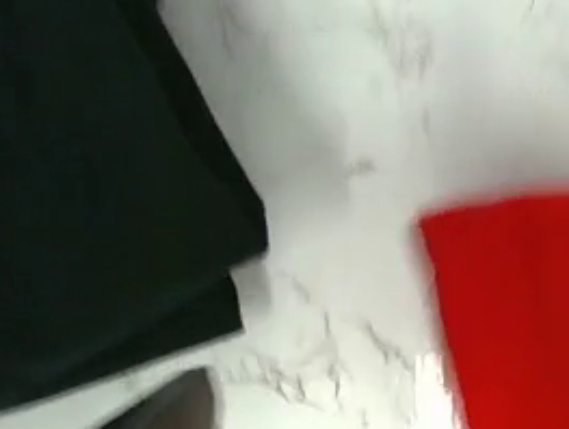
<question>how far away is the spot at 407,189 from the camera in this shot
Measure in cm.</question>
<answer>About 28.4 cm.</answer>
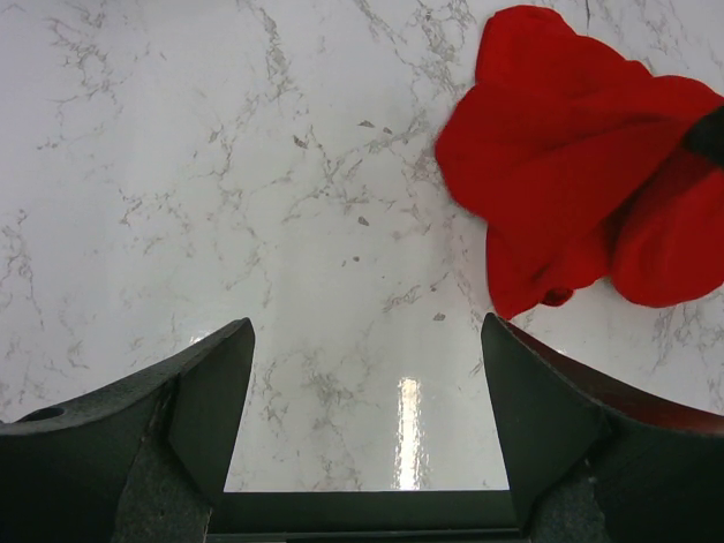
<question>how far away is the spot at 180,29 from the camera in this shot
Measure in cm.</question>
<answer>About 39.0 cm.</answer>
